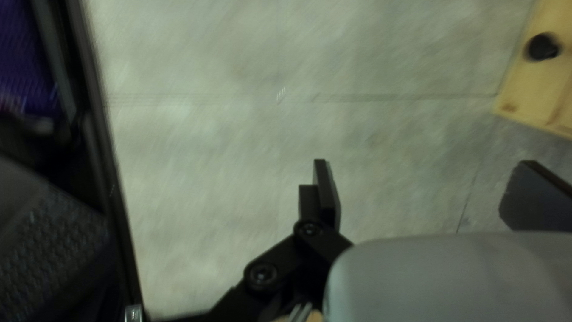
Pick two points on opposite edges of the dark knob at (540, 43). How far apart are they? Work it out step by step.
Actual size ≈ 2.9 cm
Edge pixels: (538, 34), (546, 59)
Size in the image = √((546 − 538)² + (59 − 34)²) = 26 px
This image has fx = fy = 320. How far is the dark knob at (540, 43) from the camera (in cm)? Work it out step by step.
Distance = focal length × actual size ÷ size in the image = 320 × 2.9 ÷ 26 = 35.7 cm
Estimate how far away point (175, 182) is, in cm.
34.8
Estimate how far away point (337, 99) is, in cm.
36.0
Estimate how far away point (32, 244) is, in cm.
49.9
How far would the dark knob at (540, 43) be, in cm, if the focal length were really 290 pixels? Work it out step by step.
Distance = focal length × actual size ÷ size in the image = 290 × 2.9 ÷ 26 = 32.3 cm
